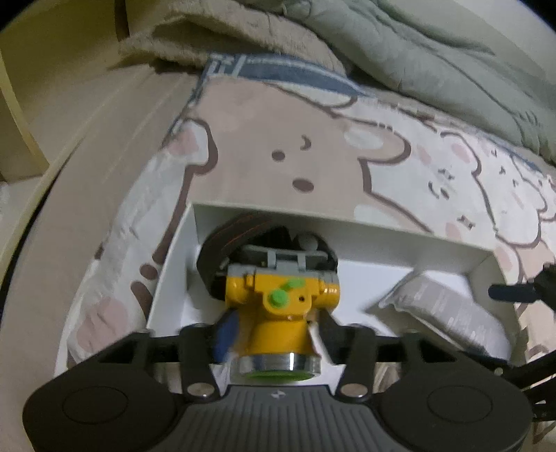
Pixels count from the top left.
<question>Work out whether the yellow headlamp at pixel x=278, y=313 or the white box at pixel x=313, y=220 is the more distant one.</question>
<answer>white box</answer>
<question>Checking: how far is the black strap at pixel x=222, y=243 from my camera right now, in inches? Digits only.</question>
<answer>6</answer>
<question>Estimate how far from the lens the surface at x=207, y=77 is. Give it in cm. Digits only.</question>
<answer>38</answer>
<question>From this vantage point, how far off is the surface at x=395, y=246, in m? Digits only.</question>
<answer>0.21</answer>
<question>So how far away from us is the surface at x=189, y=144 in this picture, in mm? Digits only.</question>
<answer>255</answer>
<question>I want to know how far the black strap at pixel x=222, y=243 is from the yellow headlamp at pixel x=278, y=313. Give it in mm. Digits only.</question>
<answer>56</answer>
